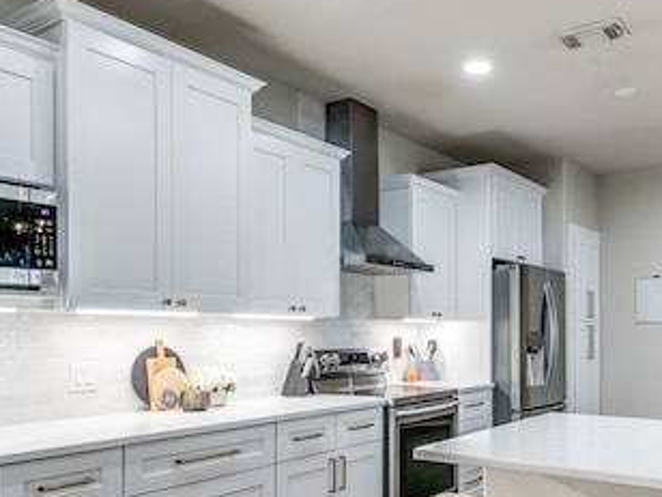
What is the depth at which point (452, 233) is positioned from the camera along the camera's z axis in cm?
511

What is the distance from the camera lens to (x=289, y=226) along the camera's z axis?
3.81 m

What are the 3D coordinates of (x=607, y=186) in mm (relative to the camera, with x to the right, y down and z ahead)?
(2666, -600, 6421)

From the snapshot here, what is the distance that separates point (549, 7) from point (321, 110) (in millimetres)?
1746

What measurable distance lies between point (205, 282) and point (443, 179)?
2.58 meters

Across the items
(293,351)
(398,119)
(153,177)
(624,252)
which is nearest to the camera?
(153,177)

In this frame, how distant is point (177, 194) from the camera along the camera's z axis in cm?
315

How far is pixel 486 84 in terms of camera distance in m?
4.22

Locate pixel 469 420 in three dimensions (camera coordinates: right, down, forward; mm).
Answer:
(946, 1170, 4479)

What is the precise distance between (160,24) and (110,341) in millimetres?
1559

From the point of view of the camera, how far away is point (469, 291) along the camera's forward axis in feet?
16.5

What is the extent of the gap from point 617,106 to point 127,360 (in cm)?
343

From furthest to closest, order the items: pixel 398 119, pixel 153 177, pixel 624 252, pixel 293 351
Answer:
pixel 624 252 → pixel 398 119 → pixel 293 351 → pixel 153 177

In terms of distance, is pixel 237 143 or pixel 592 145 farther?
pixel 592 145

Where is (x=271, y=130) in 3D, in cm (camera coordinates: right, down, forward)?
(-29, -61, 375)

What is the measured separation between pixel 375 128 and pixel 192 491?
278 cm

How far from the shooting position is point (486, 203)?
504 centimetres

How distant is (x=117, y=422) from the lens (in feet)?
9.61

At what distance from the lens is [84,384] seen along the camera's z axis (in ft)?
10.3

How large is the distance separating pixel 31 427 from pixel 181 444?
0.61 metres

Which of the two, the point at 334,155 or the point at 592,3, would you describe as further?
the point at 334,155

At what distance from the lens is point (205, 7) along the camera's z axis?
3.38 metres
